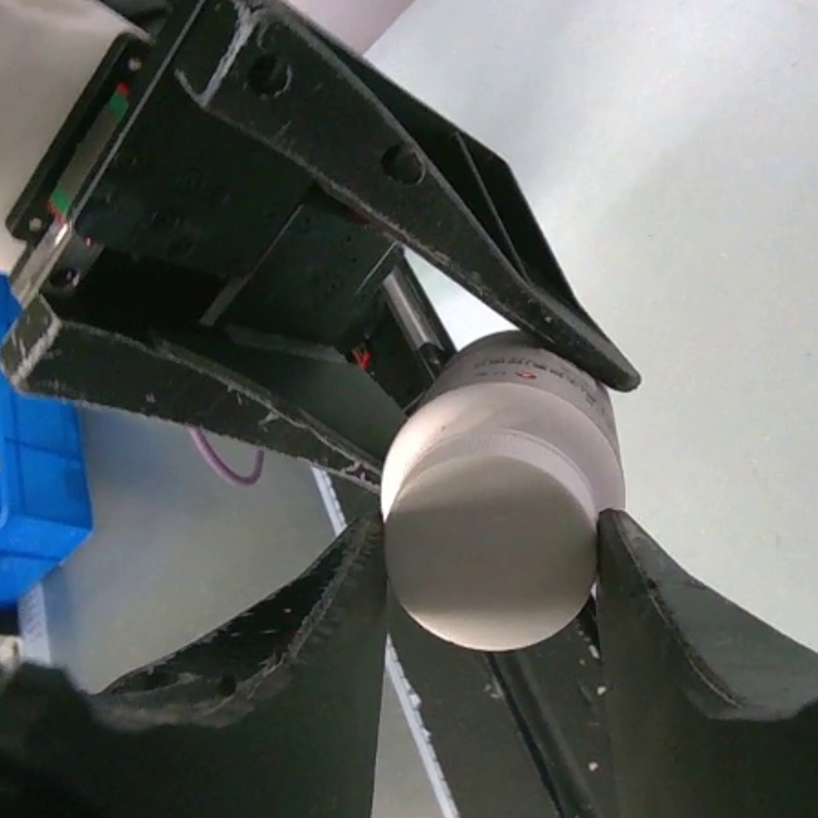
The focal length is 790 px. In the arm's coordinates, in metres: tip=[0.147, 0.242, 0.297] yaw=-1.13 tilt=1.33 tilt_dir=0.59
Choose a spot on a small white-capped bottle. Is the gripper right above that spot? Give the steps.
Small white-capped bottle: at (501, 479)
Spot straight below the gripper: (812, 666)
Error right in the picture: about 0.011 m, ignoring height (the point only appears left of the landing spot because of the viewpoint)
Error up in the picture: about 0.002 m
Picture right, in the arm's axes = (cos(yaw), sin(yaw)) = (cos(-1.13), sin(-1.13)) = (0.427, -0.904)
Picture up, in the arm's axes = (-sin(yaw), cos(yaw)) = (0.904, 0.427)
Move = error right * picture right + error up * picture up = 0.011 * (0.427, -0.904) + 0.002 * (0.904, 0.427) = (0.007, -0.009) m
Target = tip + move = (0.147, 0.242) + (0.007, -0.009) = (0.154, 0.233) m
Length of the move = sqrt(0.007^2 + (-0.009)^2) = 0.011 m
Lined up (within 0.02 m)? 0.011 < 0.02, so yes
